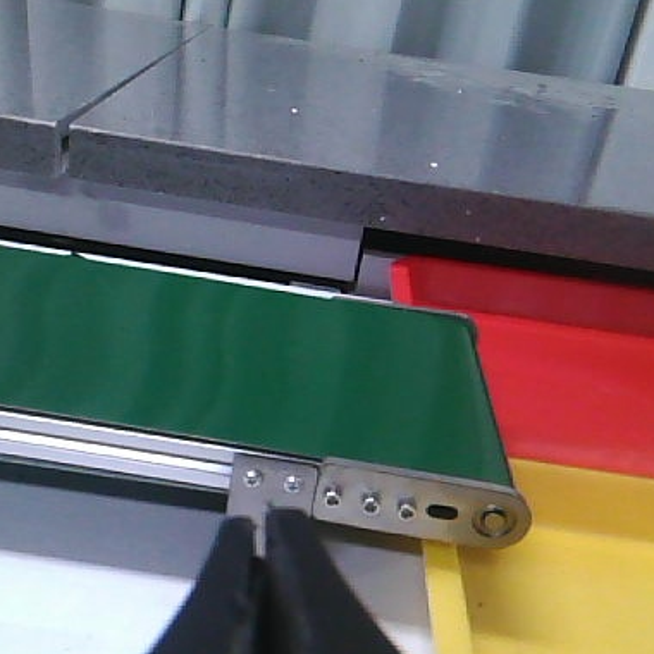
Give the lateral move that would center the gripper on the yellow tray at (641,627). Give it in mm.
Right: 157 millimetres.
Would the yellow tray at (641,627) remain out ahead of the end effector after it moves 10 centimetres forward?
Yes.
